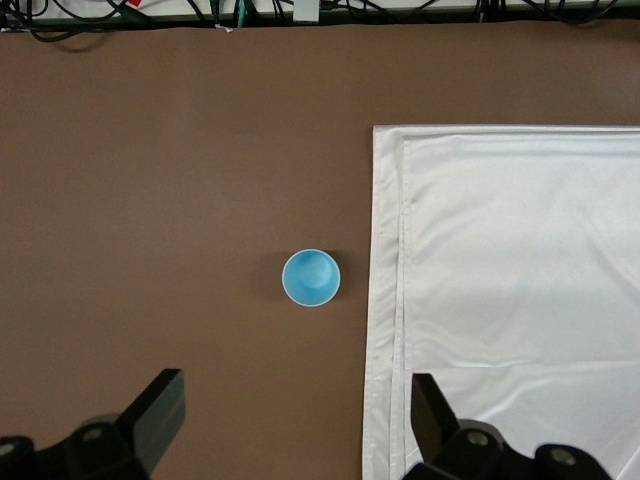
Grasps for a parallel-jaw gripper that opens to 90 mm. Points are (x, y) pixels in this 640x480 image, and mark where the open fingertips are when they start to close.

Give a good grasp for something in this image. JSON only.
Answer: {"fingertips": [[282, 290], [342, 291]]}

